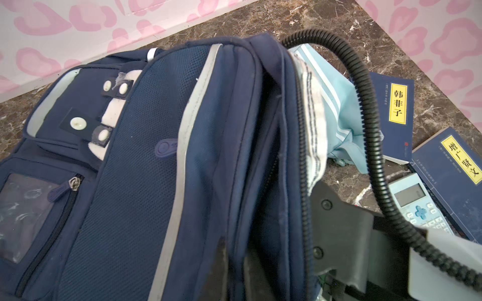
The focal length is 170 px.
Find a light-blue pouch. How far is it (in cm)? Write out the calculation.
Pixel: (339, 92)
Edges: (315, 50), (358, 170)
Size in the image = √((358 - 315)² + (170 - 50)²) = 127 px
Actual size ≈ 22.1 cm
Distance = focal length × actual size / size in the image = 170 × 22.1 / 127 = 29.6 cm
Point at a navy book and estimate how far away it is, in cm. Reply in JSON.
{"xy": [394, 90], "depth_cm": 37.4}
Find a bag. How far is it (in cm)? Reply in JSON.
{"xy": [163, 169], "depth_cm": 12.6}
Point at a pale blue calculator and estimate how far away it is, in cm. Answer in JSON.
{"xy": [414, 201], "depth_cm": 30.4}
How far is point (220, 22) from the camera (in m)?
0.41
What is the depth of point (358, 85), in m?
0.08
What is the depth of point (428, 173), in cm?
32.8
